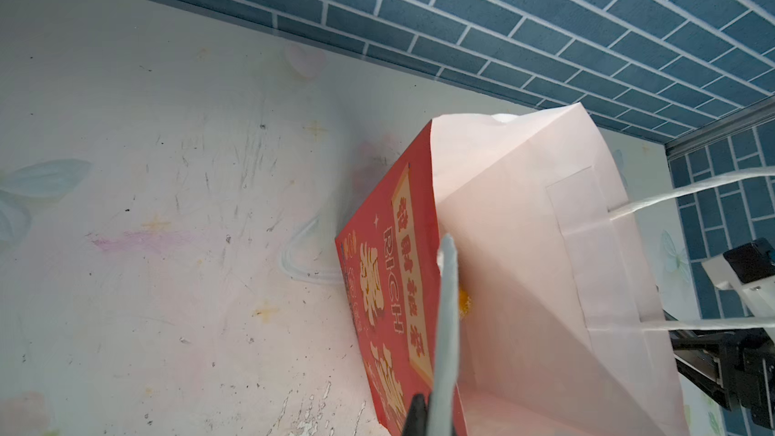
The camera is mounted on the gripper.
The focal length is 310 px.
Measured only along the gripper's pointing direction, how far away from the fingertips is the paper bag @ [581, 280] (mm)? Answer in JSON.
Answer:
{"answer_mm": 117}
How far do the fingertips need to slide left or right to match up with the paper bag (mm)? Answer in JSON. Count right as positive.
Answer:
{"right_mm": 113}
